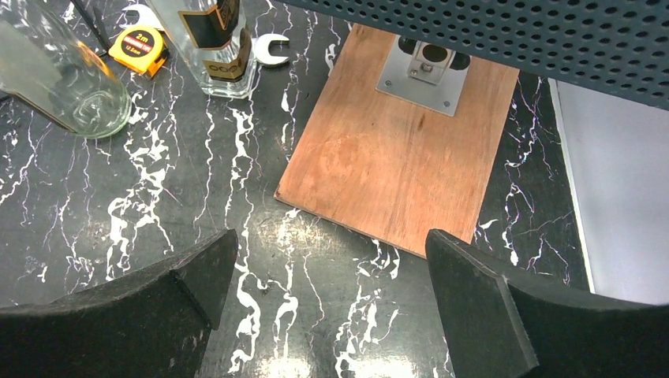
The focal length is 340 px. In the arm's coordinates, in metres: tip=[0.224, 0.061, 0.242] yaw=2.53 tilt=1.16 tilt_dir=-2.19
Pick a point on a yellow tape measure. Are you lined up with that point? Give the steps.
Yellow tape measure: at (138, 50)
Going straight down, the gripper lands at: (327, 269)
Gap right in the image ≈ -0.229 m
Gap up in the image ≈ 0.257 m
Image right, in the arm's axes = (cos(yaw), sin(yaw)) = (cos(2.53), sin(2.53)) = (-0.819, 0.574)
Image up, in the arm's axes = (-sin(yaw), cos(yaw)) = (-0.574, -0.819)
Move = gap right × image right + gap up × image up = -0.229 × (-0.819, 0.574) + 0.257 × (-0.574, -0.819) = (0.040, -0.342) m
New position = tip + move = (0.224, 0.061) + (0.040, -0.342) = (0.264, -0.281) m
Distance to move = √(0.040² + (-0.342)²) = 0.344 m
Lined up (within 0.02 m)? 0.344 ≥ 0.02, so no
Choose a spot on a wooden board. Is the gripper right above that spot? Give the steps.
Wooden board: at (389, 168)
Going straight down, the gripper lands at: (327, 269)
Gap right in the image ≈ 0.071 m
Gap up in the image ≈ 0.112 m
Image right, in the arm's axes = (cos(yaw), sin(yaw)) = (cos(2.53), sin(2.53)) = (-0.819, 0.574)
Image up, in the arm's axes = (-sin(yaw), cos(yaw)) = (-0.574, -0.819)
Move = gap right × image right + gap up × image up = 0.071 × (-0.819, 0.574) + 0.112 × (-0.574, -0.819) = (-0.122, -0.051) m
New position = tip + move = (0.224, 0.061) + (-0.122, -0.051) = (0.102, 0.010) m
Distance to move = √((-0.122)² + (-0.051)²) = 0.132 m
Lined up (within 0.02 m)? 0.132 ≥ 0.02, so no
